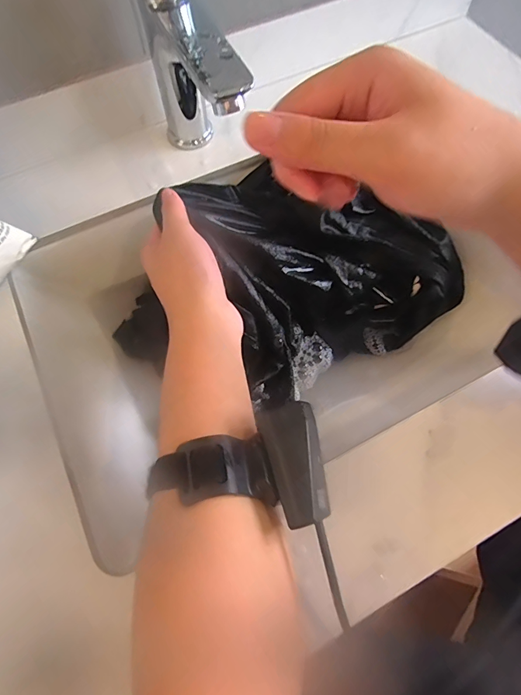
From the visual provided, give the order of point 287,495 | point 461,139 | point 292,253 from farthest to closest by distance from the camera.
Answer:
1. point 292,253
2. point 287,495
3. point 461,139

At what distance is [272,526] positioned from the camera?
0.234m

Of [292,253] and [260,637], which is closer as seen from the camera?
[260,637]

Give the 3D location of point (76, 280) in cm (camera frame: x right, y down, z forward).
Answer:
(-19.6, -7.2, 41.8)

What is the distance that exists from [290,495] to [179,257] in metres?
0.189

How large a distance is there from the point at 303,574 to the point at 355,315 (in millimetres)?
270

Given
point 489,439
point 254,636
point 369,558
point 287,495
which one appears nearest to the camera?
point 254,636

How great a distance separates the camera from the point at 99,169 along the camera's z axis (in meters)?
0.414

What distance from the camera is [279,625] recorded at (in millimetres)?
205

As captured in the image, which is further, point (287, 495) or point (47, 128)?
point (47, 128)

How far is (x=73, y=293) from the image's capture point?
1.369ft

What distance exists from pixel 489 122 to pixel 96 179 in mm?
371

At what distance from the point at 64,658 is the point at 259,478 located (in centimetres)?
30.6

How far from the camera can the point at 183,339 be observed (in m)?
0.272

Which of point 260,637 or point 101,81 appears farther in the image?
point 101,81

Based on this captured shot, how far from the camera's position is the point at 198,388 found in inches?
10.01

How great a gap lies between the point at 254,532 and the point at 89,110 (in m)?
0.428

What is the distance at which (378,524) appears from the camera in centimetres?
27.2

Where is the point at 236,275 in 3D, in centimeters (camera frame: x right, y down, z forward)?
(-2.1, -6.3, 34.7)

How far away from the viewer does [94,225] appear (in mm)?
392

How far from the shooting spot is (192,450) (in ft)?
0.755

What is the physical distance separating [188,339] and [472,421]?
22.0 centimetres

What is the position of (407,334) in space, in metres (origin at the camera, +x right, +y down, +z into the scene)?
(0.156, -0.013, 0.417)
